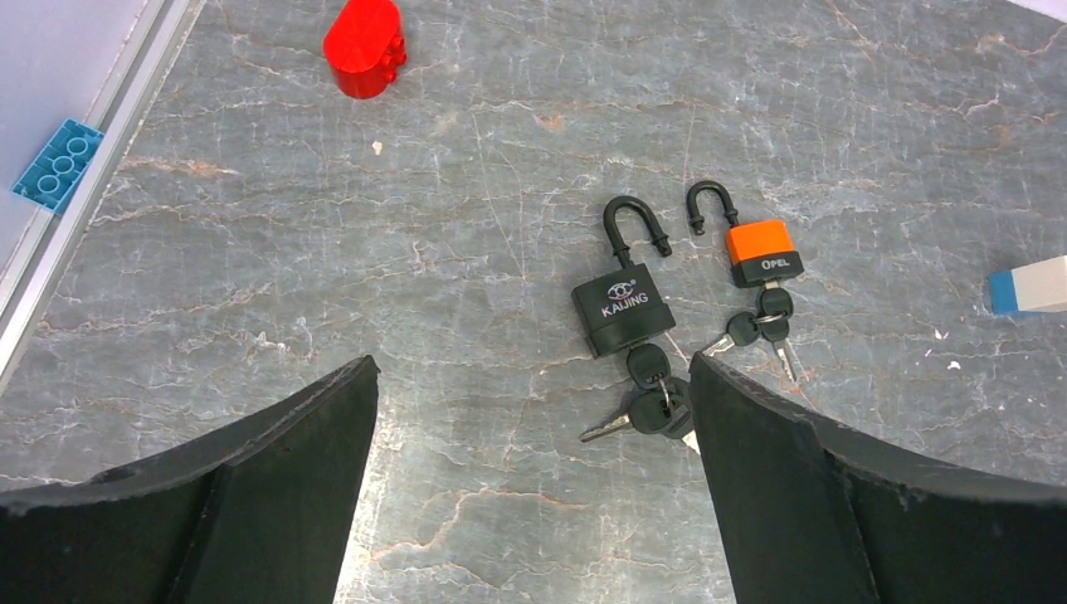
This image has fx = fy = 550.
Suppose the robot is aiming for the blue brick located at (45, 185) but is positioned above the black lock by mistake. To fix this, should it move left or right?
left
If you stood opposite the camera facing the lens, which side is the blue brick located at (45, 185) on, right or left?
right
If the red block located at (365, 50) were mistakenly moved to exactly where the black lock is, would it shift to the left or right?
right
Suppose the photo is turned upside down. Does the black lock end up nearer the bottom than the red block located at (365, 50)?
no
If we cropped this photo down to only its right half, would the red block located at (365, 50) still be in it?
no
